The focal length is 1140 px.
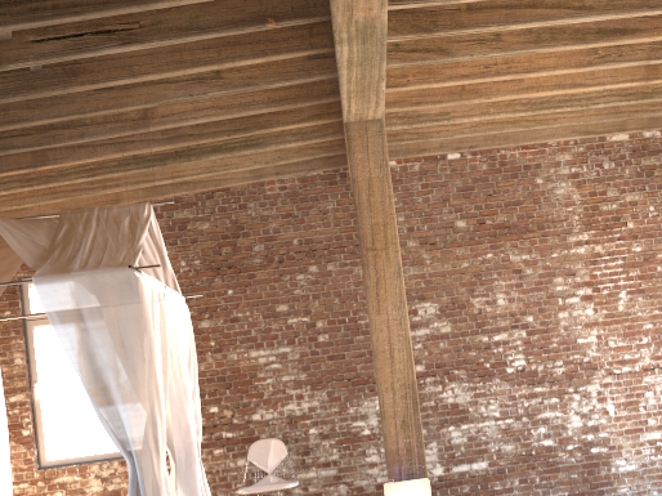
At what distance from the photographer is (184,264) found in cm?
1096

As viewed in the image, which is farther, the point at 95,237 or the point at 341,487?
the point at 341,487

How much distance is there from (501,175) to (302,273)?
2.14 m

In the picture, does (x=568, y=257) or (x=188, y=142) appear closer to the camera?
(x=188, y=142)

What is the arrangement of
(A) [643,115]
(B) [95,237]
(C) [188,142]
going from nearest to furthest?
(B) [95,237] < (C) [188,142] < (A) [643,115]

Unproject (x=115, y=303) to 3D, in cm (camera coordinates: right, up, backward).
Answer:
(-134, -36, -737)

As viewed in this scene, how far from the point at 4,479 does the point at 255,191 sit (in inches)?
140

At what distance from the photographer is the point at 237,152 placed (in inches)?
387

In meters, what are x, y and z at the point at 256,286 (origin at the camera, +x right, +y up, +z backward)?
(-0.69, -0.37, -10.91)

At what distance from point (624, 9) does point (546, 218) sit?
12.0 feet

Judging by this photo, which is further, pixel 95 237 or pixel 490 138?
pixel 490 138

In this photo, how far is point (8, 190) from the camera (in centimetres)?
986

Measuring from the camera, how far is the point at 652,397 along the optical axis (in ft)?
34.8

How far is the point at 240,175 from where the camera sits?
1101cm

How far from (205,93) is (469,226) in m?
3.66

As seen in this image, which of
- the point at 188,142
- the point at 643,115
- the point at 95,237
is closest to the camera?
the point at 95,237

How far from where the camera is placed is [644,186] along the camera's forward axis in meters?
10.9

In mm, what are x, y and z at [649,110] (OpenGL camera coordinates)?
(2934, 1280, -10352)

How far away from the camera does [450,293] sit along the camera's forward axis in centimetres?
1082

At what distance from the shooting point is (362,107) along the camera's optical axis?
806cm

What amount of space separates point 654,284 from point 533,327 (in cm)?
126

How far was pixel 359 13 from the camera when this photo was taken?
6.21 m

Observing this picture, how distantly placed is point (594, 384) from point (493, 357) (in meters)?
1.01
